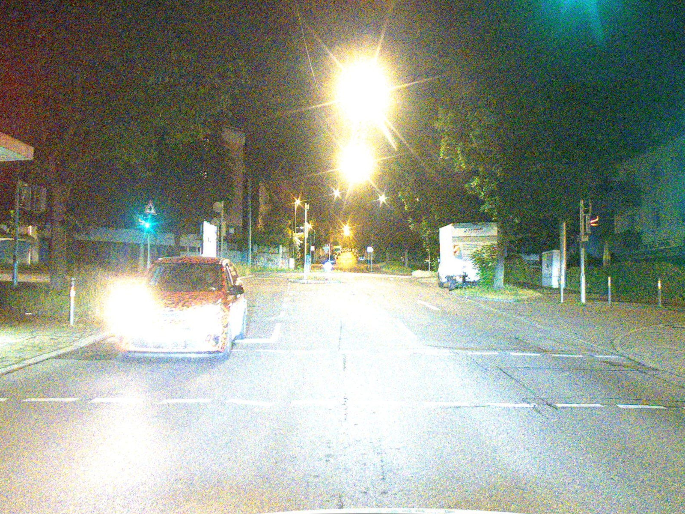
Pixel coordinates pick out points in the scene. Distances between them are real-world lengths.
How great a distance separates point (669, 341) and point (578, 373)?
13.6 ft

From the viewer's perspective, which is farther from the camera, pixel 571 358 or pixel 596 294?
pixel 596 294

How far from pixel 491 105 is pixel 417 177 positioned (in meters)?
18.2

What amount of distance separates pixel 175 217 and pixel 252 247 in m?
19.4

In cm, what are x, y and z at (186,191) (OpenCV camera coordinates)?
(-1082, -430, 4816)

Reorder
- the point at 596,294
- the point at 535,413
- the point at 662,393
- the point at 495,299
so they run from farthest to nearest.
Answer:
the point at 596,294
the point at 495,299
the point at 662,393
the point at 535,413

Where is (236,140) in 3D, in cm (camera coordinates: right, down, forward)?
(-1109, -1168, 7286)

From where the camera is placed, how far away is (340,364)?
9.97 m

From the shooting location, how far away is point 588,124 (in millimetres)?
26347

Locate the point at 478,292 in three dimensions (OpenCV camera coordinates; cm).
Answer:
(539, 134, 2724)

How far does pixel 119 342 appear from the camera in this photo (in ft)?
40.5

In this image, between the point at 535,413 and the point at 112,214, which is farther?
the point at 112,214

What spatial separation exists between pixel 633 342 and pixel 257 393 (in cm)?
797

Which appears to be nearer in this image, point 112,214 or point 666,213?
point 666,213

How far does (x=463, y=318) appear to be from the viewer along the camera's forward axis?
18.1 metres

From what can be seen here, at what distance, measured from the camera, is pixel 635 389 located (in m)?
8.25

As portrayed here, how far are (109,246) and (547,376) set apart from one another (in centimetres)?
5743

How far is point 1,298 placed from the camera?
20676 mm

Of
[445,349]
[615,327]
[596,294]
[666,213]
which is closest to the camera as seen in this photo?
[445,349]

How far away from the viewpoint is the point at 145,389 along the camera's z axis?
8034 millimetres

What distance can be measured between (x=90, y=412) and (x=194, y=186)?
142 ft

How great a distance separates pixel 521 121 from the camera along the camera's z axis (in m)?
25.0

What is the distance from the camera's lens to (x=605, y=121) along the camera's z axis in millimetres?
26731
